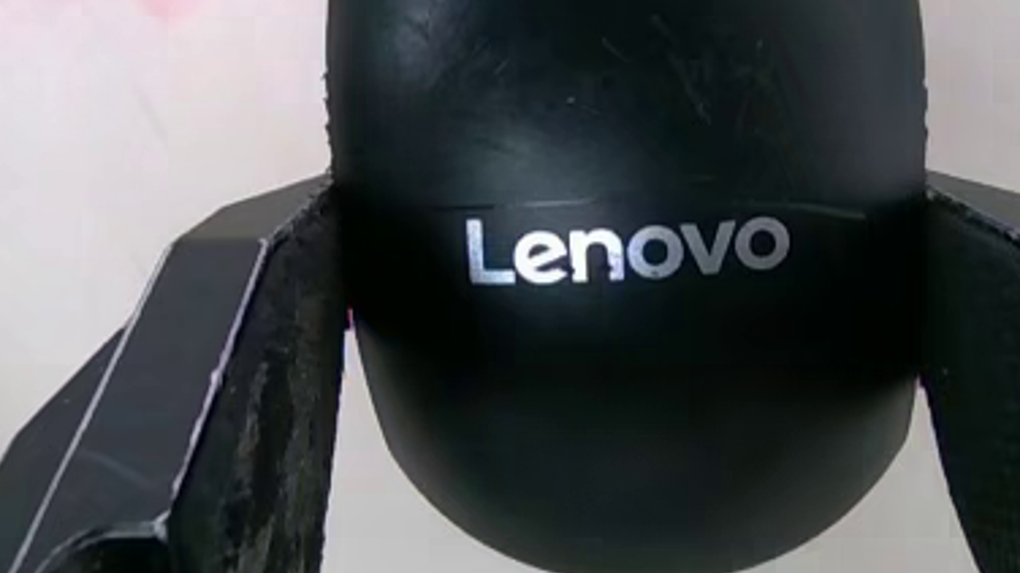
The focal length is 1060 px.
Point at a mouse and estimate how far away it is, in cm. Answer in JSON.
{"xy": [628, 50], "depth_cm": 8.5}
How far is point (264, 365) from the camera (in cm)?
6.9
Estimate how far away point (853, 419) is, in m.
0.087
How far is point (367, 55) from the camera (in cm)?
9.4
